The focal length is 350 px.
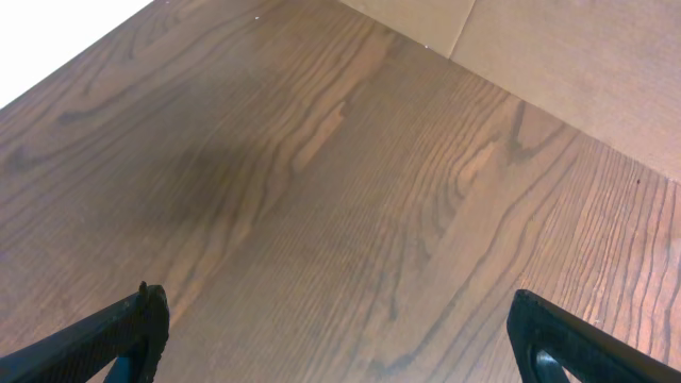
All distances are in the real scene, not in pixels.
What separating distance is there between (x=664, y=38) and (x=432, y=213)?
0.281 m

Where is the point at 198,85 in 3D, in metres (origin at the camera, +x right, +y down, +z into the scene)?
(-0.188, -0.141, 0.465)

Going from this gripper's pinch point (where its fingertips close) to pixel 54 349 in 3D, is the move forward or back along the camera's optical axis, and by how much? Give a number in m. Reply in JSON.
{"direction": "back", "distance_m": 0.034}

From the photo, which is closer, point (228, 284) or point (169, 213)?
point (228, 284)

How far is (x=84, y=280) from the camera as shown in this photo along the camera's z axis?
0.357 m

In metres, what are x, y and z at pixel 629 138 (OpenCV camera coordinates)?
(0.368, -0.065, 0.431)

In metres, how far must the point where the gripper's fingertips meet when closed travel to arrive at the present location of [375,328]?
0.280

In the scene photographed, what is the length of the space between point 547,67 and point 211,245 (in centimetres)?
45.4

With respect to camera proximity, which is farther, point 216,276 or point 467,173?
point 467,173

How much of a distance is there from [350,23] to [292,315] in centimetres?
42.3

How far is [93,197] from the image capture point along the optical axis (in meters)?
0.392

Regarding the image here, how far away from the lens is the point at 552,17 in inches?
14.91

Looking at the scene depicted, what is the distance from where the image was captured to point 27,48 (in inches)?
17.32

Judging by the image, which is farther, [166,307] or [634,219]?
[634,219]

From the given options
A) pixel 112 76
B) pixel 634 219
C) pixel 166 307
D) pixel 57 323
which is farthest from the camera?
pixel 112 76

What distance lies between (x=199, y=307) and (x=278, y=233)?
11.0cm

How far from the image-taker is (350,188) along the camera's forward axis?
41.3 centimetres

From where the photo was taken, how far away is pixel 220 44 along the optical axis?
1.633 ft

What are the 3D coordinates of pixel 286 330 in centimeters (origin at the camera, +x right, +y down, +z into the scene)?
(-5.1, 14.1, 34.7)

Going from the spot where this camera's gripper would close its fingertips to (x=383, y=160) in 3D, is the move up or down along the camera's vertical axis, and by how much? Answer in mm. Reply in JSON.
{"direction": "up", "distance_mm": 72}

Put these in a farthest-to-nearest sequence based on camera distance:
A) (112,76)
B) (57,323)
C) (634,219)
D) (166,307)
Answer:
(112,76)
(634,219)
(57,323)
(166,307)

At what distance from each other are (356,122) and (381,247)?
0.167 metres

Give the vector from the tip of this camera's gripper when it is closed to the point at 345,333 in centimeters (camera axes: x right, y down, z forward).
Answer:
(0.8, 11.0, 25.4)

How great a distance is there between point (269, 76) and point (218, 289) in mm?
289

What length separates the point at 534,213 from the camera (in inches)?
16.18

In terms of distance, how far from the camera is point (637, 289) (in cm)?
38.0

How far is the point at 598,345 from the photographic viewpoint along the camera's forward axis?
0.214ft
